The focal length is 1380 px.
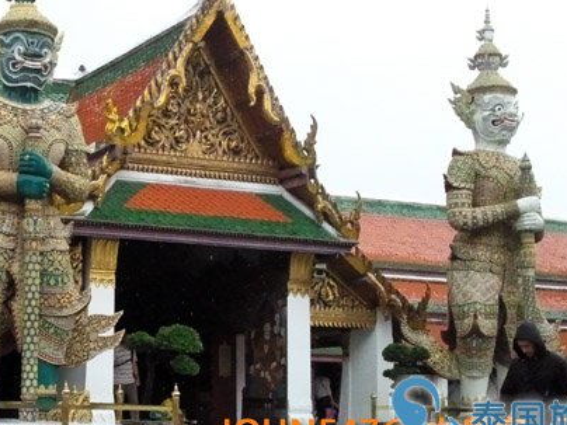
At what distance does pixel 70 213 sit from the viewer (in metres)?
13.0

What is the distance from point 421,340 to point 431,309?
12.5ft

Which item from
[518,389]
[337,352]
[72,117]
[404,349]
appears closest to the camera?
[518,389]

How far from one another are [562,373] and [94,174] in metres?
6.02

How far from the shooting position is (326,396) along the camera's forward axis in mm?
19233

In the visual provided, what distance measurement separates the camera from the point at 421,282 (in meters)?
20.0

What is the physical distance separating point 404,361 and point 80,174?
428 centimetres

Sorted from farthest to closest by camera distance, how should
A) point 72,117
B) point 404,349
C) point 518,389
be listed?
point 404,349
point 72,117
point 518,389

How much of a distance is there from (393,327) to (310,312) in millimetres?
1048

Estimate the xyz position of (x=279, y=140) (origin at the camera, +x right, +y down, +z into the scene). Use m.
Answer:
(-0.04, -0.76, 14.70)

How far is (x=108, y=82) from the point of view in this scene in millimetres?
16998

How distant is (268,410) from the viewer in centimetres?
1489

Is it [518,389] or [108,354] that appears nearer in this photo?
[518,389]

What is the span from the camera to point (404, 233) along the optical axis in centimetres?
2166

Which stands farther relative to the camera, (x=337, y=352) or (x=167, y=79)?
(x=337, y=352)

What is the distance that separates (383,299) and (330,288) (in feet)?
1.98

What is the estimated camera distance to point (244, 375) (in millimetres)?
15918

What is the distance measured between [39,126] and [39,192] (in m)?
0.62

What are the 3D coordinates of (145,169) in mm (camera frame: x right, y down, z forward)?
(-1422, -448, 14203)

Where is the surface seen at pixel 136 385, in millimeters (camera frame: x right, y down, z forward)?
(-1536, 1808, 14488)

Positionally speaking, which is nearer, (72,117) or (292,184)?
(72,117)

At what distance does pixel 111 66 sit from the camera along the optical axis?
17182mm

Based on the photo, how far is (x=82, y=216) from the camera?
13.1 meters
